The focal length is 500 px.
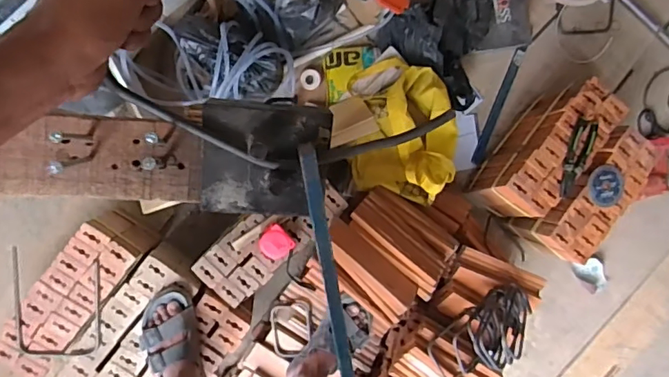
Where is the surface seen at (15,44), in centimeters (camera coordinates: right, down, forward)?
(-16.4, -7.4, 25.6)

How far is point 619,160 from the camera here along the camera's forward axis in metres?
1.200

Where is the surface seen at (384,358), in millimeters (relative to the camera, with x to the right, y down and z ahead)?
(121, 410, 1204)

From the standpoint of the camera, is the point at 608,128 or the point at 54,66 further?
the point at 608,128

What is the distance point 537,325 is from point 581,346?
14.3cm

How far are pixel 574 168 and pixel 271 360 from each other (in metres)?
0.839

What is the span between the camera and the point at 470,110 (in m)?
1.350

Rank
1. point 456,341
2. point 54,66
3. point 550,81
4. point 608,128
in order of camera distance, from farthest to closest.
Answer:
point 550,81 > point 608,128 > point 456,341 > point 54,66

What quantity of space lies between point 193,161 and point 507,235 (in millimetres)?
1217

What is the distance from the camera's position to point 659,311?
150.1cm

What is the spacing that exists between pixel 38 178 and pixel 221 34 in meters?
0.769

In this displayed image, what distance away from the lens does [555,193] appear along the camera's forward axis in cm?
116.8

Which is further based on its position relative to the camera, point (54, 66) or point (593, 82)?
point (593, 82)

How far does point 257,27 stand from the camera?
113.5 cm

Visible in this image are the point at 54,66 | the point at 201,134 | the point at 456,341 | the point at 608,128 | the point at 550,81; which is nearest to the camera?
the point at 54,66

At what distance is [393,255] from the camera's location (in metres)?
1.078

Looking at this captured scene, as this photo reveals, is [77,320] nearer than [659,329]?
Yes

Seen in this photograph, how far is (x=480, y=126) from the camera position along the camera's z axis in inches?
54.29

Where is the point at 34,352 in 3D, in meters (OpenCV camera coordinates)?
(-0.630, 0.344, 1.043)

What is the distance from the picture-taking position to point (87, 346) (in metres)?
1.058

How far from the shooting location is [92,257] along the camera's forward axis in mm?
1040

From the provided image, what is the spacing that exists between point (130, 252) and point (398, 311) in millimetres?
593

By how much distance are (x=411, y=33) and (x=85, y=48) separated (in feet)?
3.506
